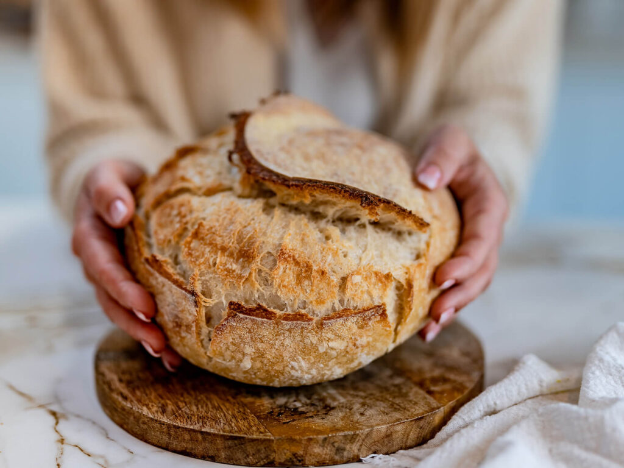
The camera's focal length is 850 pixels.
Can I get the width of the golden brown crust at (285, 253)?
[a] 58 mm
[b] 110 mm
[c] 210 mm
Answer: [c] 210 mm
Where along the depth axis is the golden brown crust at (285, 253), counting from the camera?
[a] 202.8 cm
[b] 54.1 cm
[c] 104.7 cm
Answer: [b] 54.1 cm
